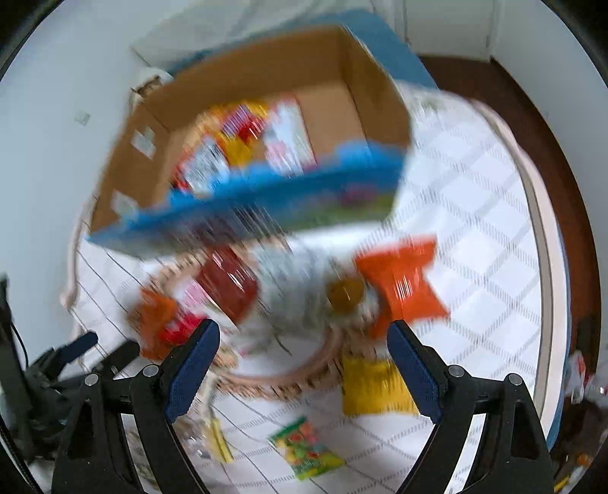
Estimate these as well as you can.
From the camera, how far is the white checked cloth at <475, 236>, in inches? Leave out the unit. 8.2
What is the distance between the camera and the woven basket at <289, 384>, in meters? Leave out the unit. 0.250
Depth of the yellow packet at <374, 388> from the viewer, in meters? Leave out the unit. 0.208
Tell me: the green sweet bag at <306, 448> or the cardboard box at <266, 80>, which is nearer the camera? green sweet bag
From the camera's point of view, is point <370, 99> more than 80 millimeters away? yes
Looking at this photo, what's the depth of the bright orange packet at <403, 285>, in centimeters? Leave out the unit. 19.6
